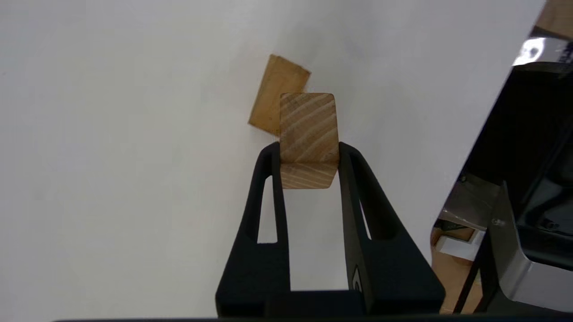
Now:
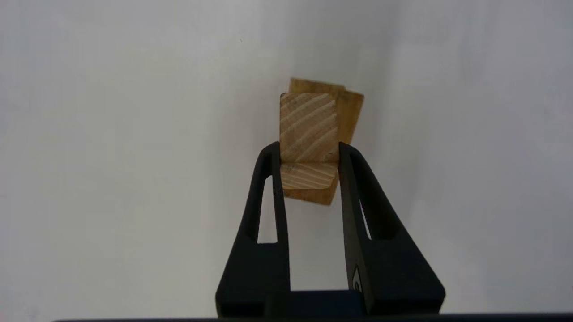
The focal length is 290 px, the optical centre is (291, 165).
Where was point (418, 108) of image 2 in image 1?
[348, 94]
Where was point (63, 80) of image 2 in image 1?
[114, 22]
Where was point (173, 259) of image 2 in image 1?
[161, 169]
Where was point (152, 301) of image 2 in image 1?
[138, 200]
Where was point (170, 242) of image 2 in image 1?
[162, 156]
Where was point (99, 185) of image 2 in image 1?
[120, 103]
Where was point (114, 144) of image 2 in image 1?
[139, 75]
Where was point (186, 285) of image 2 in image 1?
[167, 191]
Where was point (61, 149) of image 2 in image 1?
[99, 70]
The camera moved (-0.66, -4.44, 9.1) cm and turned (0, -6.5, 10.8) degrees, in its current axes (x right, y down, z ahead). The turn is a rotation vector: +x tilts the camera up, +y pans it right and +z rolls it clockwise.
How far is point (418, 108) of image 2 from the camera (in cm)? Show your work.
Same point in image 1: (348, 94)
Lens distortion: small
Without the rotation = (348, 94) rotated by (0, 6.5, -10.8) degrees = (368, 79)
Disparity in x = 368 − 418 = -50 px
Pixels from centre = 368 − 291 = 77 px
Depth = (focal length × move right − pixels from centre × move ahead) ÷ disparity = (290 × (-0.66) − 77 × 9.1) ÷ (-50) = (-191.4 − 700.7) ÷ (-50) = -892.1 ÷ (-50) = 17.8 cm
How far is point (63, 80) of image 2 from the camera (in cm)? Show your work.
Same point in image 1: (114, 22)
Lens distortion: small
Without the rotation = (114, 22) rotated by (0, 6.5, -10.8) degrees = (135, 62)
Disparity in x = 135 − 63 = 72 px
Pixels from centre = 135 − 291 = -156 px
Depth = (focal length × move right − pixels from centre × move ahead) ÷ disparity = (290 × (-0.66) − (-156) × 9.1) ÷ 72 = (-191.4 − (-1419.6)) ÷ 72 = 1228.2 ÷ 72 = 17.1 cm
